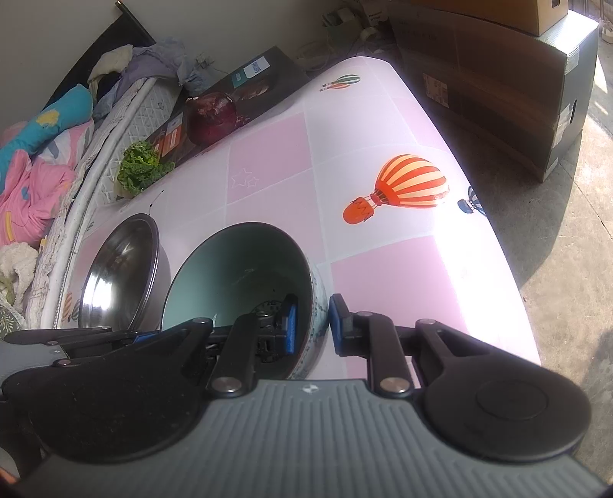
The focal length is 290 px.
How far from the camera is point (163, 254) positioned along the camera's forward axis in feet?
0.850

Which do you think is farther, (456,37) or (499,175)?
(499,175)

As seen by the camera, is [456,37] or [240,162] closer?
[240,162]

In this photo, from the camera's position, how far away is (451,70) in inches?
24.58

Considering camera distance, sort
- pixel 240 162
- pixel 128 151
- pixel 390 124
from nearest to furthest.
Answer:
pixel 390 124, pixel 240 162, pixel 128 151

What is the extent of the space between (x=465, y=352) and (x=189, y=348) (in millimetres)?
77

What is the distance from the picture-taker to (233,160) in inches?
12.83

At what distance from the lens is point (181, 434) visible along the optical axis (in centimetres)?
3.8

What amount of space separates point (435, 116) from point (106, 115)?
136.6 cm

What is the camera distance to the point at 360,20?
1.029 meters

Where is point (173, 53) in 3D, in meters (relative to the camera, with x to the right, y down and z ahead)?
(-0.679, -0.899, 1.085)

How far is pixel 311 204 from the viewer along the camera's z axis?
241 millimetres

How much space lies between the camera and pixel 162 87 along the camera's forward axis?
45.22 inches

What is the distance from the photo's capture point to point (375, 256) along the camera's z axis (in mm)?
190

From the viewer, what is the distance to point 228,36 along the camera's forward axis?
122.3 centimetres

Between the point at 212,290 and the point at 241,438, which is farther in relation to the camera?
the point at 212,290

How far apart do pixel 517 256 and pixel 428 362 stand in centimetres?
66.4

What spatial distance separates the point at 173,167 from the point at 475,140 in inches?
32.21

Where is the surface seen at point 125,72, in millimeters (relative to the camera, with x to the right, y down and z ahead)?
(-930, -818, 1032)

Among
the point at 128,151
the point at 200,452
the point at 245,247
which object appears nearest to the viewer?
the point at 200,452

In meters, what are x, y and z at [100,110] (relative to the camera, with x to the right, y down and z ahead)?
(-0.972, -0.576, 0.960)

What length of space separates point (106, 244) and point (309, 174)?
0.267 metres

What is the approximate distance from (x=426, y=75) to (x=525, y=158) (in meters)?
0.389
